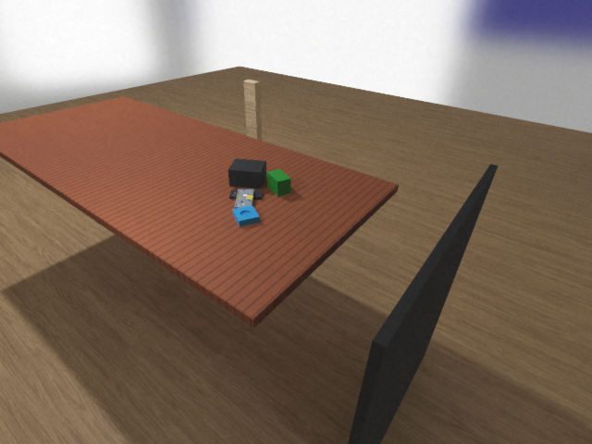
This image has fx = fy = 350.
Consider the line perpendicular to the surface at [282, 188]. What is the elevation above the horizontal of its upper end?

~0 deg

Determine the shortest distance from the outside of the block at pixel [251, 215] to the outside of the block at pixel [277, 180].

~11.2 cm

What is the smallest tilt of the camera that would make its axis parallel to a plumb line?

~55 deg

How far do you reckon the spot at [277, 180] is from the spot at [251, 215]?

~16.8 cm

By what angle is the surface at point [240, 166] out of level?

~1 deg

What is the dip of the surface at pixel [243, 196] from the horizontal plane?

~10 deg

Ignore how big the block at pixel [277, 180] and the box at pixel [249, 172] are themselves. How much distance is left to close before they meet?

~1.6 cm

